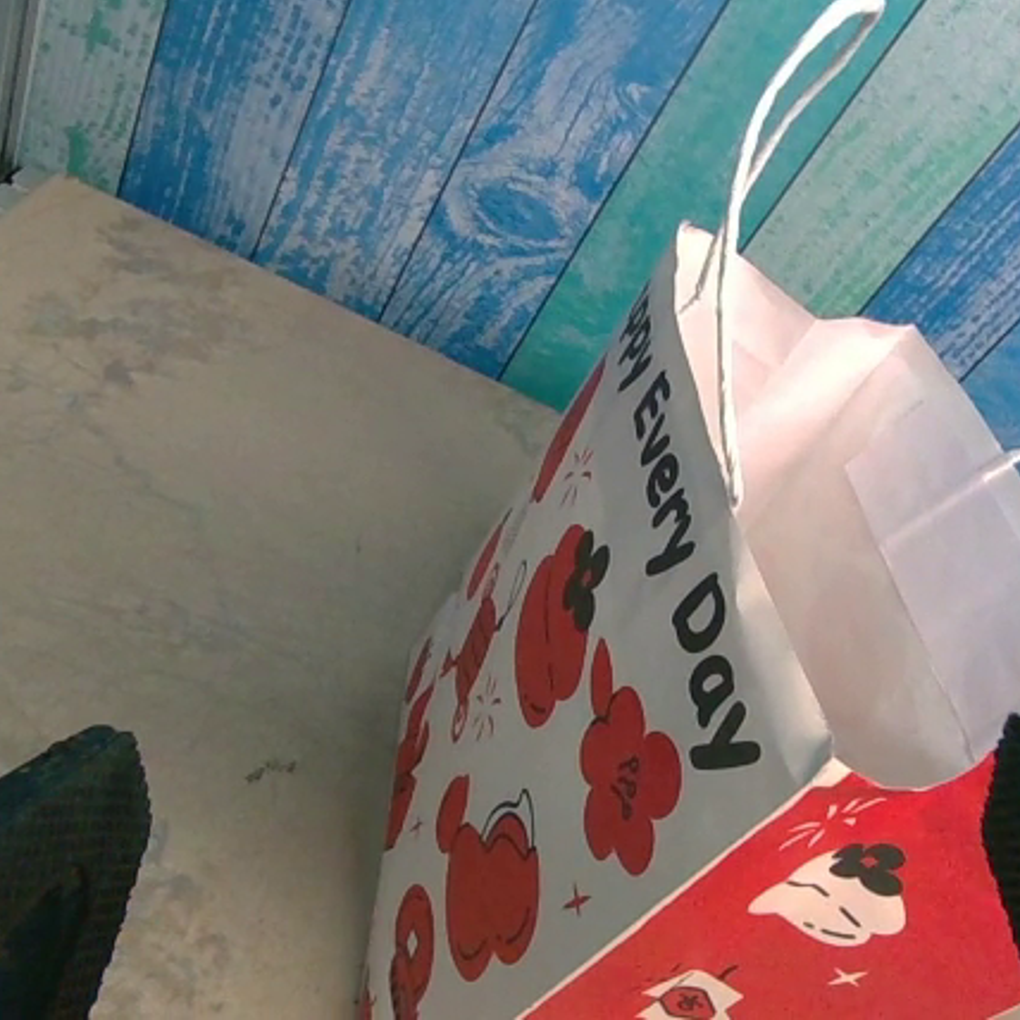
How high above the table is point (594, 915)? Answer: About 18.3 centimetres
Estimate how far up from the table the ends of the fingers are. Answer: About 29.2 centimetres
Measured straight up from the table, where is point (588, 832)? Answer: About 18.7 centimetres
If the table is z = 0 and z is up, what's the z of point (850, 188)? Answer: About 22.9 centimetres
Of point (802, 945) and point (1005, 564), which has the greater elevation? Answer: Point (1005, 564)
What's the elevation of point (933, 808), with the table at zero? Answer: About 24.8 centimetres
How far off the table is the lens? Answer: About 36.8 centimetres
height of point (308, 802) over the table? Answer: About 0.0 centimetres
